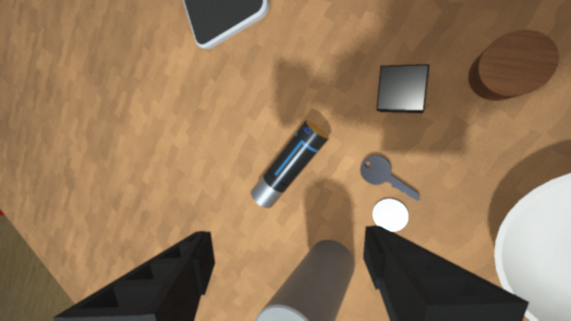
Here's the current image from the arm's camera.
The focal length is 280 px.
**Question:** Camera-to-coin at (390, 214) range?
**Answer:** 0.187 m

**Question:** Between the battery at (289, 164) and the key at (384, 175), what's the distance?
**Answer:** 0.064 m

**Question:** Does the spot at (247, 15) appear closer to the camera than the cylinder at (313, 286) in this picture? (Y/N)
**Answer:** N

